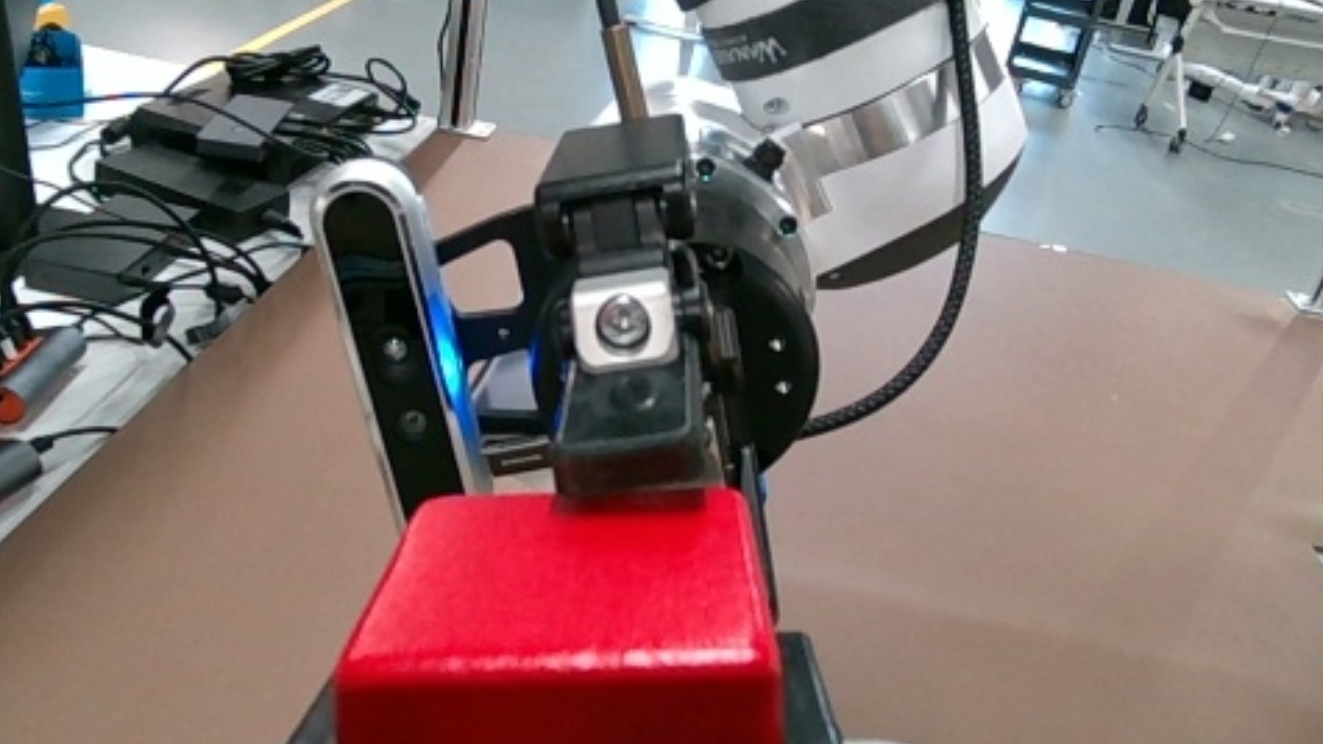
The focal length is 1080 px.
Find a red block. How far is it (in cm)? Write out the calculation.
Position in the image: (564, 675)
Edge pixels: (339, 722), (781, 712)
Apparent size = √((781 − 339)² + (722 − 712)²) = 442 px
Actual size ≈ 5.2 cm
Distance from the camera = focal length × actual size / apparent size = 1080 × 5.2 / 442 = 12.7 cm
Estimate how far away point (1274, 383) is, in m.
1.18
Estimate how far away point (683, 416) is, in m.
0.17
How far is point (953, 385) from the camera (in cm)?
105.5
